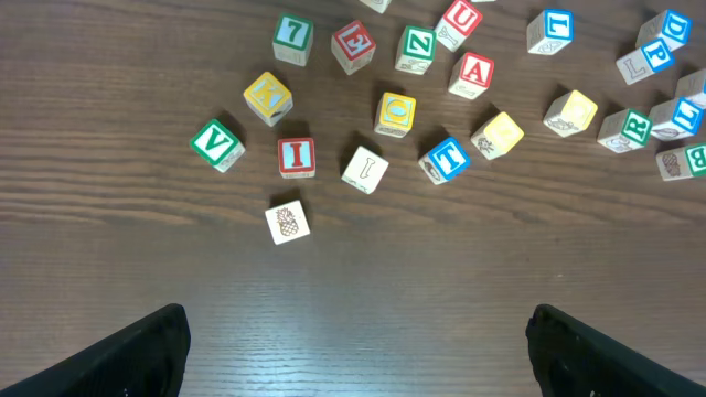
If you flipped this picture across its horizontal axis, on which side of the block @ (268, 95) would the cube @ (499, 136) be: left or right? Answer: right
As a shutter curtain closes across the frame starting from the right, which is hidden last, the block @ (268, 95) or the cube @ (499, 136)? Answer: the block
